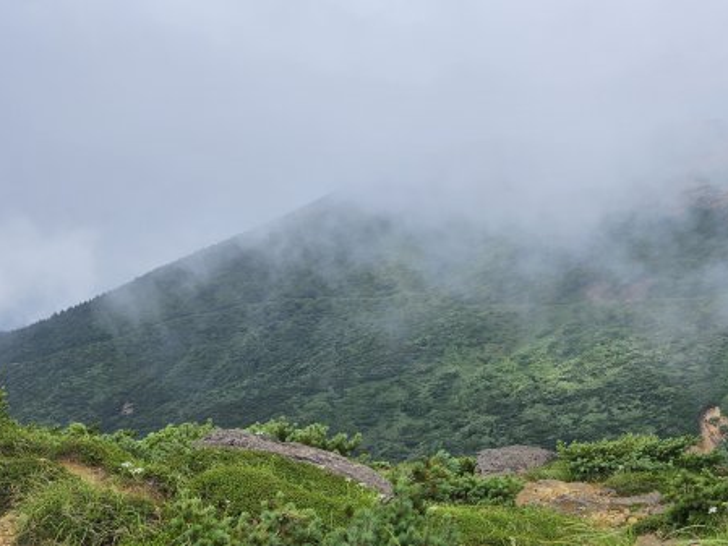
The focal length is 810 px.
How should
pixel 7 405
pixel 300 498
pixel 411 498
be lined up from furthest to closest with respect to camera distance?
pixel 7 405
pixel 300 498
pixel 411 498

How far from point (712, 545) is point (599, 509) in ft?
16.3

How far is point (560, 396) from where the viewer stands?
79.5 m

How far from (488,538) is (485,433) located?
67.8 meters

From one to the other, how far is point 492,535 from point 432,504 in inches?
35.8

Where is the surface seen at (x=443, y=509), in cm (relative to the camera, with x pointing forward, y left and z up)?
(722, -71, -211)

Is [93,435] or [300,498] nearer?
[300,498]

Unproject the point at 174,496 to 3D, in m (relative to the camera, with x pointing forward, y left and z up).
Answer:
(7.06, 1.67, -1.97)

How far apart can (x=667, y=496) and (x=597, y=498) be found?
2.93 metres

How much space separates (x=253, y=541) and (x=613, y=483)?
7.76m

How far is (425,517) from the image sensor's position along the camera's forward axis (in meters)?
5.35

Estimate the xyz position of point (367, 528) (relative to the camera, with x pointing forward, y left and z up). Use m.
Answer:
(4.80, -0.02, -1.52)

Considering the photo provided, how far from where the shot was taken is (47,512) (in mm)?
6085

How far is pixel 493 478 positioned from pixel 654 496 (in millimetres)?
2297

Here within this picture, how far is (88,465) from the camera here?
7.95m

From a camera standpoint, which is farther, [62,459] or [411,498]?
[62,459]

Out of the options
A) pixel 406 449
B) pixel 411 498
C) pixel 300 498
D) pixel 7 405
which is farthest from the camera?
pixel 406 449

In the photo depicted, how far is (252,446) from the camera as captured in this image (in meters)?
10.1

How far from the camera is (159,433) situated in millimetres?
11699

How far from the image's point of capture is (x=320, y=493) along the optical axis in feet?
24.9

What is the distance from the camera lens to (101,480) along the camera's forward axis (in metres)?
7.51

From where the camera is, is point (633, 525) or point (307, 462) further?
point (307, 462)

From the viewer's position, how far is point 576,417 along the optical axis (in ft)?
241
